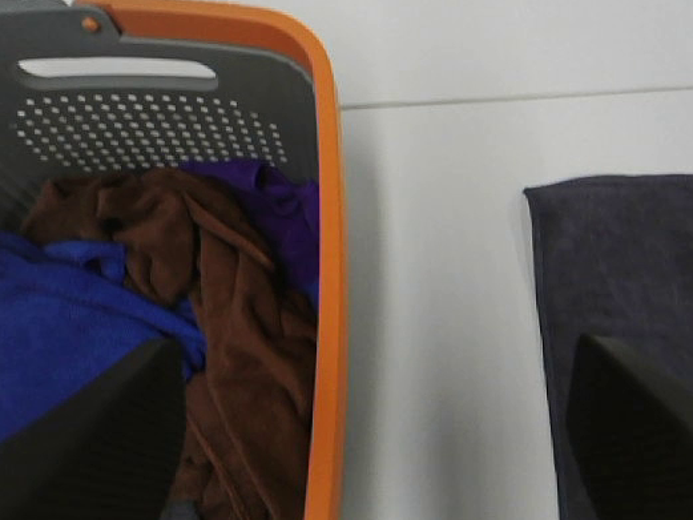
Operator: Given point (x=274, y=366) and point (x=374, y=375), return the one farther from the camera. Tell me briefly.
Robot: Depth comparison of point (x=274, y=366) and point (x=374, y=375): the farther is point (x=374, y=375).
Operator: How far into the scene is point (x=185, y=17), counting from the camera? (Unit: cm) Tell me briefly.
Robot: Looking through the camera, point (x=185, y=17) is about 32.9 centimetres away.
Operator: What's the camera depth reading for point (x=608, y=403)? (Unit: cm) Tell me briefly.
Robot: Point (x=608, y=403) lies at roughly 10.4 centimetres from the camera.
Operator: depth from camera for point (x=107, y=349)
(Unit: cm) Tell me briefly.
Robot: The distance from the camera to point (x=107, y=349) is 40.0 centimetres.
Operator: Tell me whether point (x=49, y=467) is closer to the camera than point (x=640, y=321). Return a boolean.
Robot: true
